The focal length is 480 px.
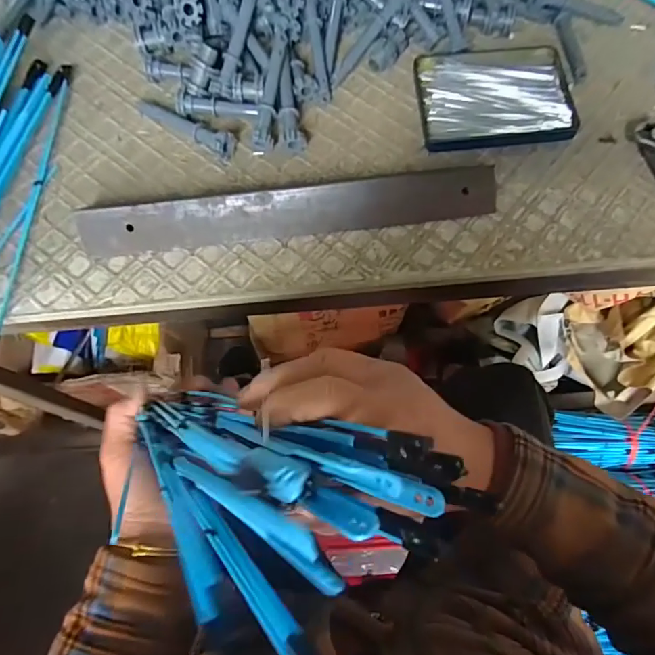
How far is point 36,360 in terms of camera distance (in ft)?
3.246

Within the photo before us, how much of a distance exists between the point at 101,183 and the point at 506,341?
730 mm

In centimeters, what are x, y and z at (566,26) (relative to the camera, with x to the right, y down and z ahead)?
(21.9, -27.1, 44.3)

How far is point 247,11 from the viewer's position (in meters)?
0.423

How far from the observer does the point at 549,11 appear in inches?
17.62

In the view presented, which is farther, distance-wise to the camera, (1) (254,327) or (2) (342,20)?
(1) (254,327)

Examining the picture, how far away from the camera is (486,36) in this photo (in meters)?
0.456

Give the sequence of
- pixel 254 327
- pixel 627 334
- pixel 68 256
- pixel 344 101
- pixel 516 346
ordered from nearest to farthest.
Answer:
pixel 68 256 → pixel 344 101 → pixel 627 334 → pixel 516 346 → pixel 254 327

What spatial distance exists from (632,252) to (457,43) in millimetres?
240

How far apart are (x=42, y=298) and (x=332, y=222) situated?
22.6cm

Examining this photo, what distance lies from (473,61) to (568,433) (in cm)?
67.4

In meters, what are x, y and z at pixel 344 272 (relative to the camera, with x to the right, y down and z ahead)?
(0.015, -0.041, 0.373)

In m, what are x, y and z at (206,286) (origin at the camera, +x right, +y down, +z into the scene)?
(-0.090, -0.029, 0.375)

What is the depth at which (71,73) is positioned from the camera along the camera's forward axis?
1.511ft

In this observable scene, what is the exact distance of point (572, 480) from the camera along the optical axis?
0.798ft

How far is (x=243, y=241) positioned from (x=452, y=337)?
70.2cm

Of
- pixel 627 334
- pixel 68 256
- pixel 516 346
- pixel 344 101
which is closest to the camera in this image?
pixel 68 256

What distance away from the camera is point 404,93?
43.3 cm

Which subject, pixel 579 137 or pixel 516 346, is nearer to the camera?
pixel 579 137

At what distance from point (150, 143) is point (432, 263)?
0.840 feet

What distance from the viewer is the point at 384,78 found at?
0.440 m

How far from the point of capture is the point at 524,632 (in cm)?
36.0
